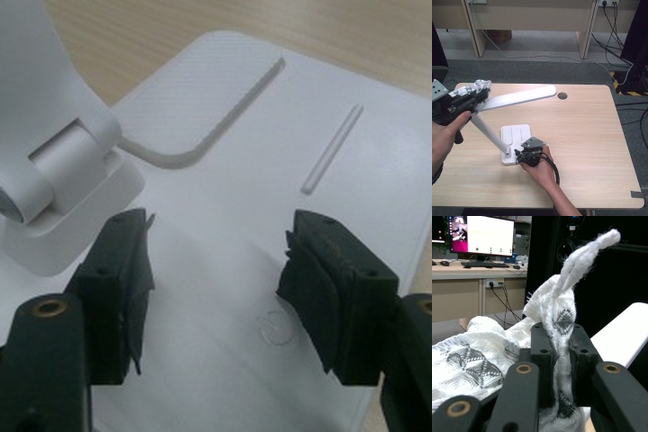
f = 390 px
Operator: is the surface at (11, 83) closer than 8 in to the camera
(A) No (B) Yes
Robot: (B)
Operator: What's the depth of the surface at (360, 69) in this frame?
(A) 22.6 in (B) 37.5 in (C) 13.6 in (D) 8.2 in
Robot: (D)
Operator: Please estimate how far the hinge at (46, 171) lies from the surface at (392, 22).
(A) 9.2 in (B) 2.4 in (C) 4.6 in (D) 18.1 in
Robot: (A)
Operator: Tell me the distance from the camera to the hinge at (46, 171).
(A) 6.8 in (B) 12.3 in (C) 2.1 in (D) 3.8 in
Robot: (D)
Operator: So how far away from us is the surface at (336, 126) in this picture?
(A) 4.3 in (B) 6.1 in
Robot: (B)
Operator: Which is the more distant of the surface at (43, 211) and the surface at (392, 22)?
(A) the surface at (43, 211) (B) the surface at (392, 22)
Robot: (B)
Operator: Please estimate how far the surface at (323, 312) lies from the surface at (336, 126).
(A) 3.8 in (B) 11.9 in (C) 6.7 in (D) 2.2 in
Robot: (A)
Operator: Please tell me the depth of the surface at (128, 204) as seen from the camera.
(A) 2.5 in (B) 1.2 in (C) 4.9 in
Robot: (C)
